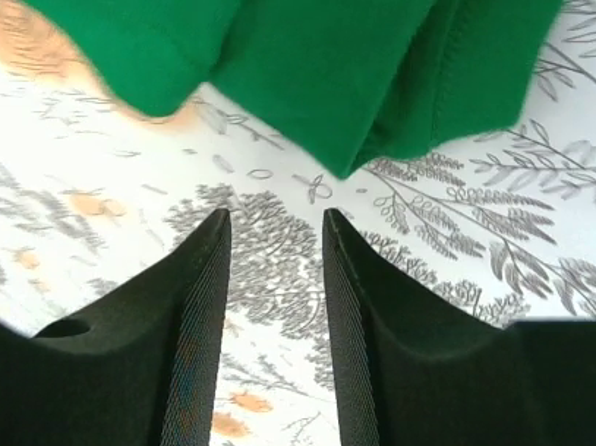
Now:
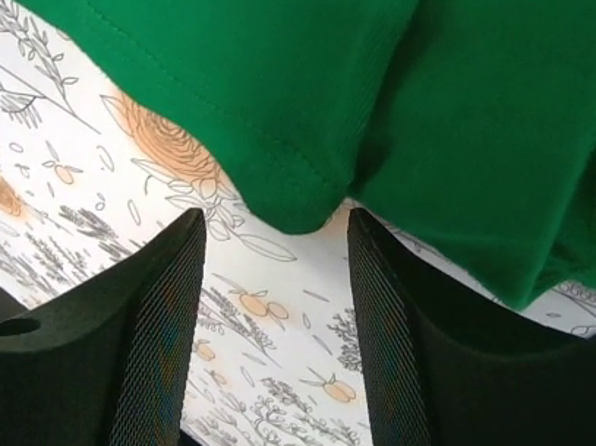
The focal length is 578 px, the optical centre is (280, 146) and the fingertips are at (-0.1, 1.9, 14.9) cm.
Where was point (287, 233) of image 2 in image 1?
[143, 120]
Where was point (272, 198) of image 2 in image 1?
[138, 87]
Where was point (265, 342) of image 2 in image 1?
[97, 242]
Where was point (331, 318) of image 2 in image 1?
[167, 210]
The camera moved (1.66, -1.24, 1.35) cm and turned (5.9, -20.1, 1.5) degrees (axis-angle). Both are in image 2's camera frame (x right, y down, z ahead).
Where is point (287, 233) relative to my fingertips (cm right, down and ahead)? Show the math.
In image 1: (143, 120)
Lens distortion: small
Corrected for the turn = (143, 120) rotated by (-5.9, 20.1, -1.5) degrees = (349, 181)
Shift in x = 349 − 287 = 62 px
Pixels from centre = 349 − 280 = 69 px
Depth = (focal length × move right − pixels from centre × move ahead) / shift = (578 × 1.66 − 69 × 1.35) / 62 = (959.48 − 93.15) / 62 = 866.33 / 62 = 14.0 cm
Right of the camera = (x − centre x) × depth / focal length = (287 − 280) × 14.0 / 578 = 0.2 cm
Down from the camera = (y − centre y) × depth / focal length = (233 − 146) × 14.0 / 578 = 2.1 cm
Offset = (right, down, depth) − fingertips = (0.2, 2.1, 14.0) − (-0.1, 1.9, 14.9) = (0.3, 0.2, -0.9) cm
Between the fingers? yes
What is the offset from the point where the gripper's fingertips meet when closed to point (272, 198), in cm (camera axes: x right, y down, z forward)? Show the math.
In image 1: (138, 87)
Lens distortion: small
Corrected for the turn = (138, 87) rotated by (-5.9, 20.1, -1.5) degrees = (343, 149)
Shift in x = 343 − 272 = 71 px
Pixels from centre = 343 − 280 = 63 px
Depth = (focal length × move right − pixels from centre × move ahead) / shift = (578 × 1.66 − 63 × 1.35) / 71 = (959.48 − 85.05) / 71 = 874.43 / 71 = 12.3 cm
Right of the camera = (x − centre x) × depth / focal length = (272 − 280) × 12.3 / 578 = -0.2 cm
Down from the camera = (y − centre y) × depth / focal length = (198 − 146) × 12.3 / 578 = 1.1 cm
Offset = (right, down, depth) − fingertips = (-0.2, 1.1, 12.3) − (-0.1, 1.9, 14.9) = (-0.1, -0.8, -2.6) cm
Between the fingers? no
